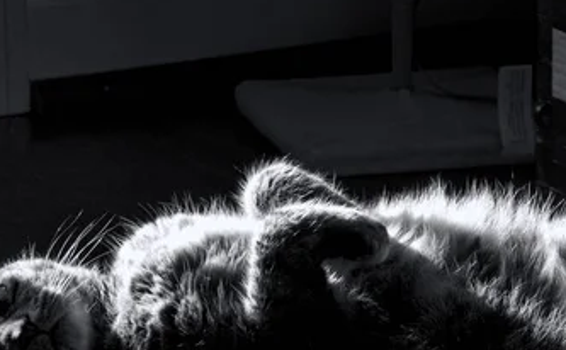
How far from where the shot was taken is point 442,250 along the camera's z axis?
7.07 ft

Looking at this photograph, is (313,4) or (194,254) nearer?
(194,254)

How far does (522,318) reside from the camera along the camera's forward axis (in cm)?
205

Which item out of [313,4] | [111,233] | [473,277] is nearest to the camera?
[473,277]

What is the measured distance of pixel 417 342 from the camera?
2018mm

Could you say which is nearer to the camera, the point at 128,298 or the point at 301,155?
the point at 128,298

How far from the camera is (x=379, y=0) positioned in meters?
3.65

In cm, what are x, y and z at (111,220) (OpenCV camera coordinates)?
(-25, 7, 288)

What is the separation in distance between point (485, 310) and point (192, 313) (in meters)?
0.31

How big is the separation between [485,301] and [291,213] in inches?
8.7

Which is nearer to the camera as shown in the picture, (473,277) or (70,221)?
(473,277)

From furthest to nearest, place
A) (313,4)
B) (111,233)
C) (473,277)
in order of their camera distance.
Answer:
(313,4) > (111,233) > (473,277)

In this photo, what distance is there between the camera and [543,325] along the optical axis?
2039 millimetres

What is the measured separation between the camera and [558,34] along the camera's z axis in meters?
2.70

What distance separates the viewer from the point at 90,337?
2.14 meters

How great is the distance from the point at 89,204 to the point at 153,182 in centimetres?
14

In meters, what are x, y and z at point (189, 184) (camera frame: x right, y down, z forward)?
(-0.14, 0.01, 3.05)

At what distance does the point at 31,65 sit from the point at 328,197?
1217mm

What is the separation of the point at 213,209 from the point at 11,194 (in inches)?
15.3

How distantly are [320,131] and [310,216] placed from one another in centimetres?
113

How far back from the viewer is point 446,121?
10.6 ft

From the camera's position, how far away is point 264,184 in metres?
2.33

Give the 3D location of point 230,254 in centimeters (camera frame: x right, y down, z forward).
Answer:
(-6, 9, 216)
